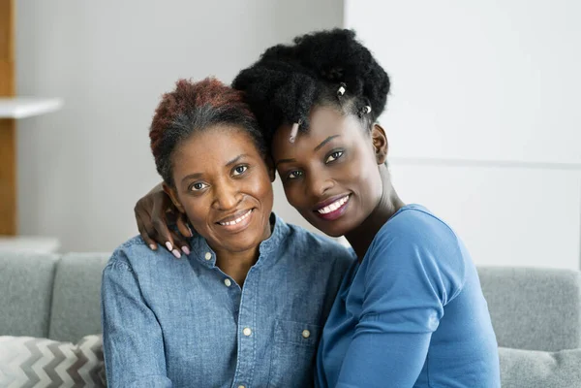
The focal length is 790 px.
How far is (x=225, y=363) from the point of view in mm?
1608

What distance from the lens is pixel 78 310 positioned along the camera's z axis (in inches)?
76.7

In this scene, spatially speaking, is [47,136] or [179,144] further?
[47,136]

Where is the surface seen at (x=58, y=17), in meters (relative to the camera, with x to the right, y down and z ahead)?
(-0.91, -0.69, 3.11)

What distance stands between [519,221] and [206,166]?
1459mm

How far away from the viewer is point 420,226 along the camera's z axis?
4.45 feet

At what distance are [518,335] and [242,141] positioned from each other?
87 cm

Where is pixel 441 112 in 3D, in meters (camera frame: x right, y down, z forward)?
(0.49, -0.27, 2.57)

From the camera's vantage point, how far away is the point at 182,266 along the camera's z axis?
5.34 ft

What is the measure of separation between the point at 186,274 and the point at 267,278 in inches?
6.7

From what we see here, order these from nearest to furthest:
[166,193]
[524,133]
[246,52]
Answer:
[166,193]
[524,133]
[246,52]

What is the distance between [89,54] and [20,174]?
57 cm

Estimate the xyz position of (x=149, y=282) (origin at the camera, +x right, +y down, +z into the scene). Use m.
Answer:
(-0.28, 0.18, 1.57)

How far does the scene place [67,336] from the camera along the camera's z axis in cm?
195

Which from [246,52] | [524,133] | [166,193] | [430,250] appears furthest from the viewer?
[246,52]

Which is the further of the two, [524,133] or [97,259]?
[524,133]

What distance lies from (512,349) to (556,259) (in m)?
0.90

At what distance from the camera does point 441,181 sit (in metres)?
2.61

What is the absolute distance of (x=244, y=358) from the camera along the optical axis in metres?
1.60

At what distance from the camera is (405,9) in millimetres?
2521

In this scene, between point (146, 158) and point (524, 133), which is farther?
point (146, 158)

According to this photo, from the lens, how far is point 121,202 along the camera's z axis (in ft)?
10.5

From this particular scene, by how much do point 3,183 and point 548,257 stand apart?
2.01 metres
